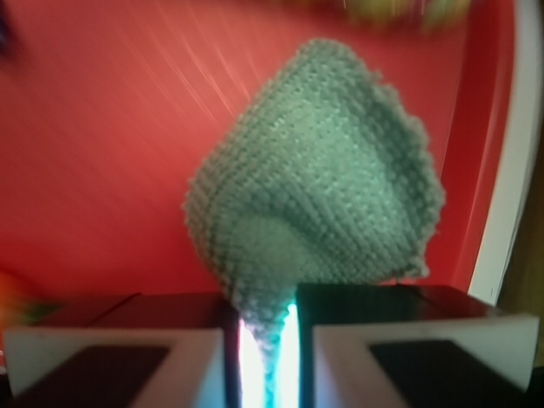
Straight-line distance, the surface at (27, 59) to the surface at (84, 127): 34 mm.
The surface at (38, 267) lies at a distance from the surface at (133, 14) of about 111 mm.
From where the picture was taken, the surface at (27, 59) is about 97 mm away.
In this image, the depth of the surface at (84, 127) is roughly 107 mm.
Looking through the camera, the surface at (133, 14) is about 102 mm away.
The camera sees the surface at (38, 267) at a depth of 111 mm.
